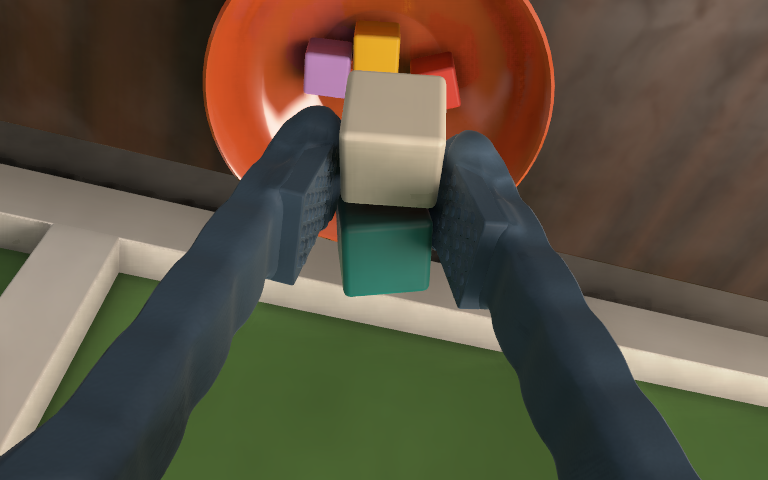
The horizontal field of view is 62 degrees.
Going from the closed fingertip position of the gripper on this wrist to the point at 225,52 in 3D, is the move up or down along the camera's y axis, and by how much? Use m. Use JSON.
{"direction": "up", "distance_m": 0.077}

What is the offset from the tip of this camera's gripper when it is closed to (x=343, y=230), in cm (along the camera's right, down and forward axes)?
(-1.1, 1.6, -1.3)

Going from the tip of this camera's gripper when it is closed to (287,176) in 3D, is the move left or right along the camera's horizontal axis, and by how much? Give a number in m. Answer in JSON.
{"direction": "left", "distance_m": 0.022}

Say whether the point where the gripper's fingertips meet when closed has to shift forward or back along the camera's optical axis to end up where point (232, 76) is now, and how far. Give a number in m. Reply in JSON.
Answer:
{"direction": "forward", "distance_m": 0.166}

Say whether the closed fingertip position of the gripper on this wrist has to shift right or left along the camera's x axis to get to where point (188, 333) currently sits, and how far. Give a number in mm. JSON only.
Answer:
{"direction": "left", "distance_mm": 31}

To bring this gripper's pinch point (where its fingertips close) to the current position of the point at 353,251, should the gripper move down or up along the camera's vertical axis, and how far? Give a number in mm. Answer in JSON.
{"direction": "down", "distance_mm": 21}

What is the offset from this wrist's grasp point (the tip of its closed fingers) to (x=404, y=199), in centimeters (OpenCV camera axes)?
(0.4, 0.8, -1.9)

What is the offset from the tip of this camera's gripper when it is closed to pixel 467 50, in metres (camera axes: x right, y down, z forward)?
(0.045, -0.086, 0.175)

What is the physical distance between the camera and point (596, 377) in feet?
0.352

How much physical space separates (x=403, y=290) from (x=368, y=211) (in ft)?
0.081

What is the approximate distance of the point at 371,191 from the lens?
15.5 centimetres

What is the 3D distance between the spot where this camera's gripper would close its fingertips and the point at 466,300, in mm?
45

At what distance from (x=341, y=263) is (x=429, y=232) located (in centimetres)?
2.6

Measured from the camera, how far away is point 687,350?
1.878ft

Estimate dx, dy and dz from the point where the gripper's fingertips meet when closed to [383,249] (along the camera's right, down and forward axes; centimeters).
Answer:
(-0.1, 2.1, -0.9)

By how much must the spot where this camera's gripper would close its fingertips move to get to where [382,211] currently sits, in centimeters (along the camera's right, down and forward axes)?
(-0.1, 1.1, -0.8)

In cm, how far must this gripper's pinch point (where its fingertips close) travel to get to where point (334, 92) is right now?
18.4

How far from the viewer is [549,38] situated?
0.358m

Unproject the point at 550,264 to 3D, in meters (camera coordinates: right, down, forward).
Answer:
(0.034, 0.005, 0.132)

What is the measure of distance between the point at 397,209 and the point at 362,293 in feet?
0.083
